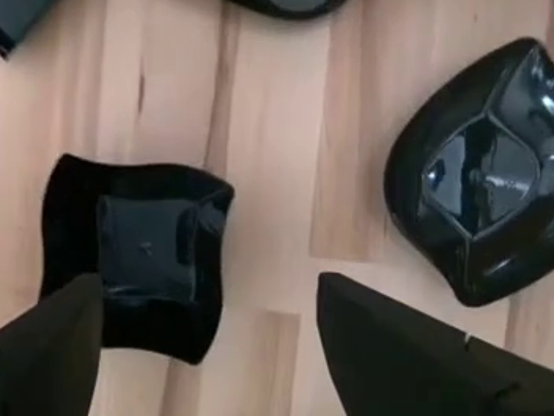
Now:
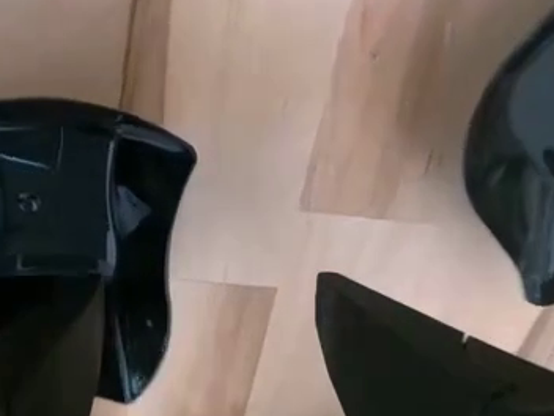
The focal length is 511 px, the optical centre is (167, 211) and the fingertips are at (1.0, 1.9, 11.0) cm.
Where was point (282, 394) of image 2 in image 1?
out of view
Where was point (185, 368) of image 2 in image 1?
[240, 386]
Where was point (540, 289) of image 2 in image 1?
[467, 295]
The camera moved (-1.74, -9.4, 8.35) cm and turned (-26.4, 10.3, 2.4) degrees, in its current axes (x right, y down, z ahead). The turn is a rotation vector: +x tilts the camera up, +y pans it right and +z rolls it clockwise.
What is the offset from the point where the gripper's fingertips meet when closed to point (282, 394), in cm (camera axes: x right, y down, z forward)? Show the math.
In image 1: out of view, so can't triangulate
Depth by eye ≈ 19.4 cm
Right of the camera = (x − centre x) × depth ÷ focal length = (282 − 167) × 19.4 ÷ 511 = 4.4 cm
Down from the camera = (y − centre y) × depth ÷ focal length = (394 − 211) × 19.4 ÷ 511 = 6.9 cm
Offset = (right, down, depth) − fingertips = (4.4, 6.9, 19.4) − (1.0, 1.9, 11.0) = (3.4, 5.0, 8.4) cm
Would closing now pinch that exact spot? no
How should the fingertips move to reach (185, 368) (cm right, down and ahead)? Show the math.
In image 1: (240, 386)
Lens distortion: small
Without the rotation = (240, 386) rotated by (26.4, -10.3, -2.4) degrees = (147, 142)
Shift in y = 142 − 368 = -226 px
Pixels from centre = 142 − 211 = -69 px
Depth = (focal length × move down − pixels from centre × move ahead) ÷ shift = (511 × (-9.4) − (-69) × 8.35) ÷ (-226) = (-4803.4 − (-576.15)) ÷ (-226) = -4227.25 ÷ (-226) = 18.7 cm
Right of the camera = (x − centre x) × depth ÷ focal length = (185 − 167) × 18.7 ÷ 511 = 0.7 cm
Down from the camera = (y − centre y) × depth ÷ focal length = (368 − 211) × 18.7 ÷ 511 = 5.7 cm
Offset = (right, down, depth) − fingertips = (0.7, 5.7, 18.7) − (1.0, 1.9, 11.0) = (-0.3, 3.8, 7.7) cm
Would closing now pinch that exact spot? no
